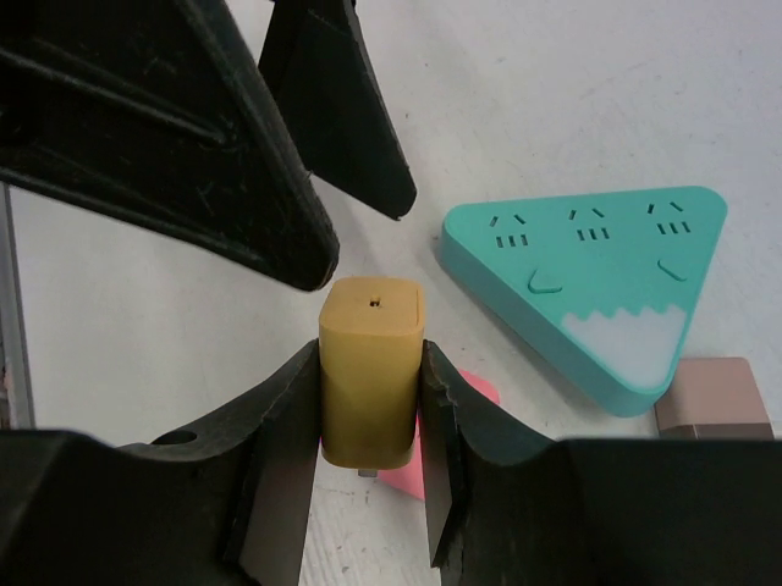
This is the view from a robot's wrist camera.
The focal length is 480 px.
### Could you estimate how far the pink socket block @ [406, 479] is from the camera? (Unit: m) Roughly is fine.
Somewhere near 0.22 m.

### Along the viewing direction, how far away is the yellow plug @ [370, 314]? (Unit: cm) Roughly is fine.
About 12 cm.

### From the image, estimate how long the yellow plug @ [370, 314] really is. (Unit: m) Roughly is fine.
Somewhere around 0.05 m.

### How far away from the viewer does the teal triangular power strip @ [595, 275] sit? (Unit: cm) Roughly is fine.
The teal triangular power strip @ [595, 275] sits about 23 cm away.

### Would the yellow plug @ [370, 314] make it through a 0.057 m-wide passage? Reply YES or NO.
YES.

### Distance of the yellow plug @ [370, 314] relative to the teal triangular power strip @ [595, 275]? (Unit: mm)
~149 mm

